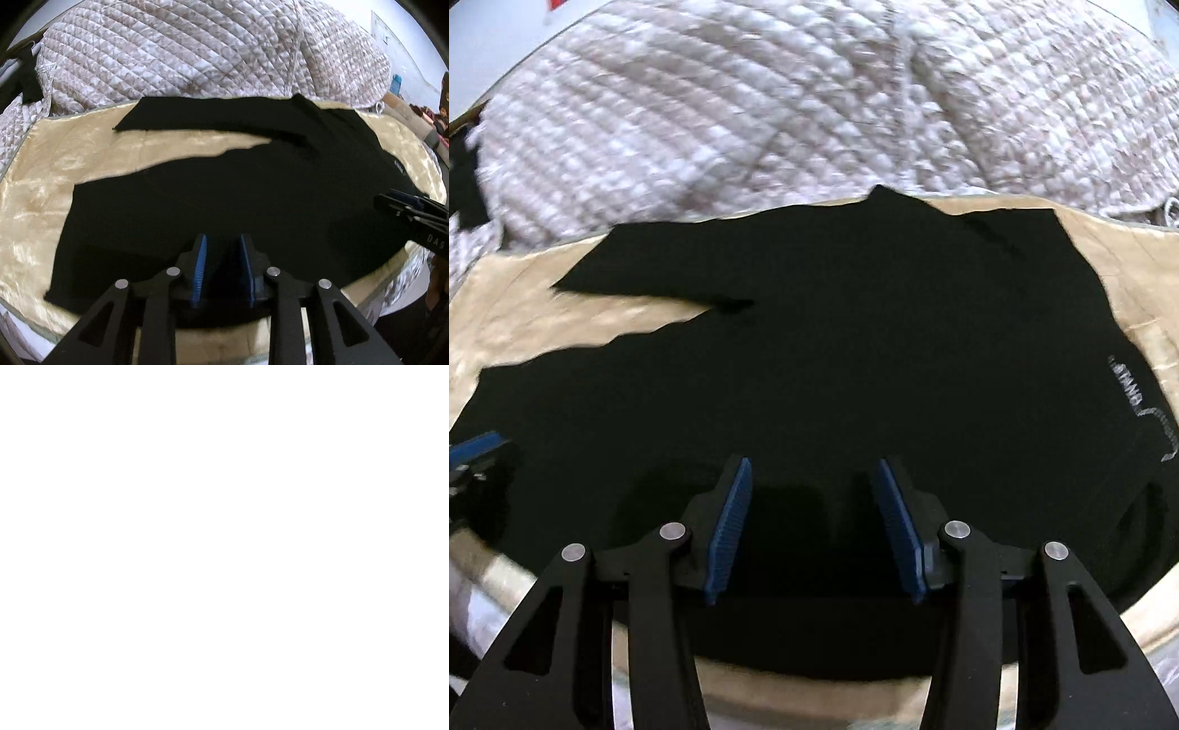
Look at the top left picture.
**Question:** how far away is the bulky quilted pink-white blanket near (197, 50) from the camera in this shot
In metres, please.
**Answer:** 0.328 metres

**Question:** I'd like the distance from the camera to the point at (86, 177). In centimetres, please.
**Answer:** 18.3 centimetres

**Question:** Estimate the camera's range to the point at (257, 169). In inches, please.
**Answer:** 7.6 inches

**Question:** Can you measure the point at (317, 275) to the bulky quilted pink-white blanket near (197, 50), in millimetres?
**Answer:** 502 millimetres

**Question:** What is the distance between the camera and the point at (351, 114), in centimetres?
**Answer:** 34.1 centimetres

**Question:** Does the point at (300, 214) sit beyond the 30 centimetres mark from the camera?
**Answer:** nope

